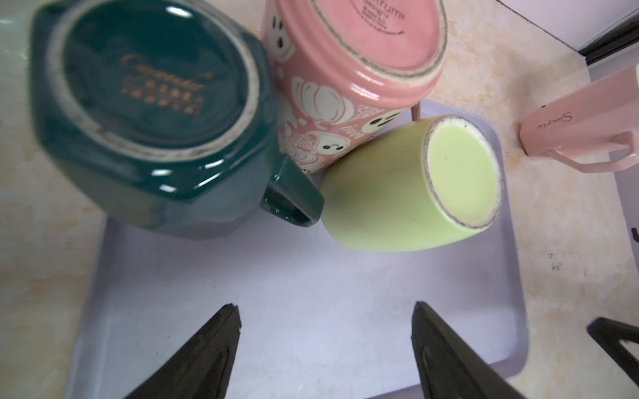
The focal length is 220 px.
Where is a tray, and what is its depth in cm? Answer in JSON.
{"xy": [324, 300], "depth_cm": 17.6}
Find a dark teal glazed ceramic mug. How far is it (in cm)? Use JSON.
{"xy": [154, 103], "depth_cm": 5.9}
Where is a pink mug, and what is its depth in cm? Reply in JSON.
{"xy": [356, 54], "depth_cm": 8.2}
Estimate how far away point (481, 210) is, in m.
0.111
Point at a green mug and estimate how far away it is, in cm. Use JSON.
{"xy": [411, 193], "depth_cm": 11.1}
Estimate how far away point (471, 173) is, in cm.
11.3
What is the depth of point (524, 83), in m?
0.365
